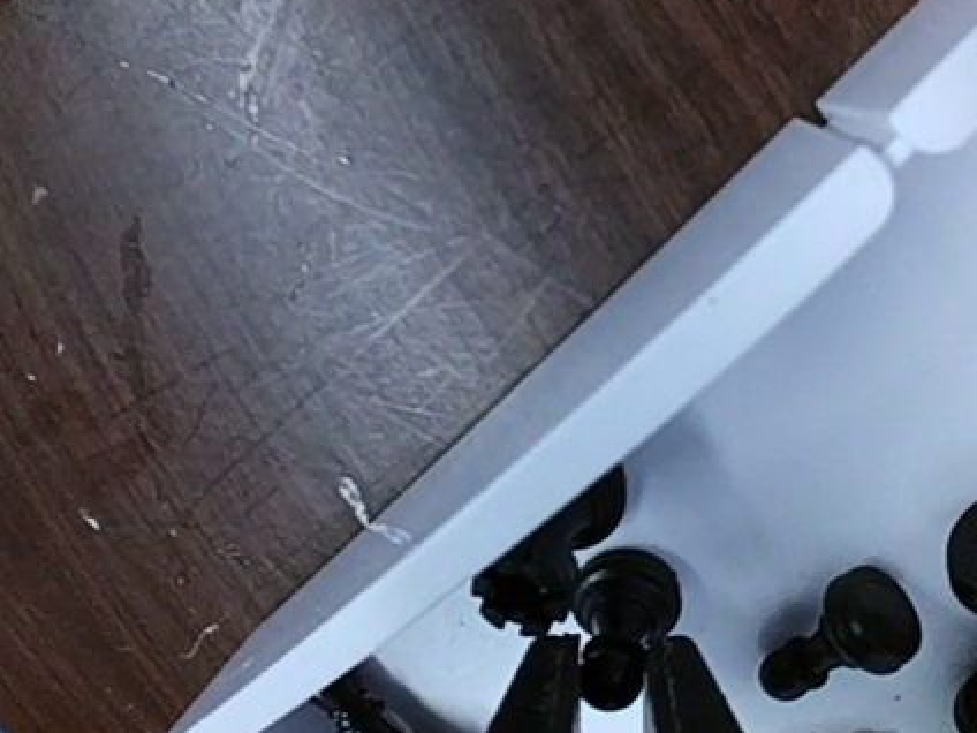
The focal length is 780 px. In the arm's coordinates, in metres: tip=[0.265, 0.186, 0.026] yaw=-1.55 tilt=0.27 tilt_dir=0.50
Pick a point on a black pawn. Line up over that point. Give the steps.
Black pawn: at (627, 595)
Going straight down, the gripper lands at: (613, 674)
Gap right in the picture ≈ 0.001 m
Gap up in the picture ≈ 0.007 m
Picture right, in the arm's axes = (cos(yaw), sin(yaw)) = (cos(-1.55), sin(-1.55)) = (0.021, -1.000)
Picture up, in the arm's axes = (-sin(yaw), cos(yaw)) = (1.000, 0.021)
Move = gap right * picture right + gap up * picture up = 0.001 * (0.021, -1.000) + 0.007 * (1.000, 0.021) = (0.007, -0.001) m
Target = tip + move = (0.265, 0.186) + (0.007, -0.001) = (0.272, 0.185) m
Distance to move = sqrt(0.007^2 + (-0.001)^2) = 0.007 m
Already lined up (within 0.02 m)? 0.007 < 0.02, so yes
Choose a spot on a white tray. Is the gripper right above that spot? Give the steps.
White tray: at (660, 330)
Going straight down, the gripper lands at: (613, 674)
Gap right in the picture ≈ 0.007 m
Gap up in the picture ≈ 0.054 m
Picture right, in the arm's axes = (cos(yaw), sin(yaw)) = (cos(-1.55), sin(-1.55)) = (0.021, -1.000)
Picture up, in the arm's axes = (-sin(yaw), cos(yaw)) = (1.000, 0.021)
Move = gap right * picture right + gap up * picture up = 0.007 * (0.021, -1.000) + 0.054 * (1.000, 0.021) = (0.054, -0.006) m
Target = tip + move = (0.265, 0.186) + (0.054, -0.006) = (0.319, 0.180) m
Distance to move = sqrt(0.054^2 + (-0.006)^2) = 0.054 m
Lined up (within 0.02 m)? 0.054 >= 0.02, so no
